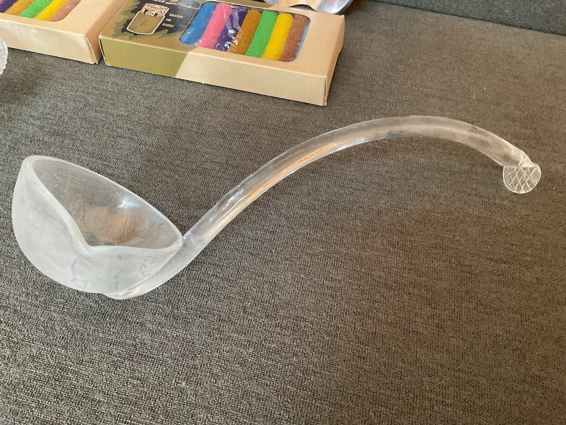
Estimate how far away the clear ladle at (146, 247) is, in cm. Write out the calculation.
Edges: (13, 231), (542, 171)
True size: about 35.4 cm
Apparent size = sqrt((542 - 13)^2 + (231 - 171)^2) = 532 px
Focal length: about 470 px
Distance = focal length * true size / apparent size = 470 * 35.4 / 532 = 31.3 cm
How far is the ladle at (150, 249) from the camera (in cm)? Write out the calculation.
Edges: (13, 230), (542, 173)
True size: about 35.4 cm
Apparent size = sqrt((542 - 13)^2 + (230 - 173)^2) = 532 px
Distance = focal length * true size / apparent size = 470 * 35.4 / 532 = 31.3 cm
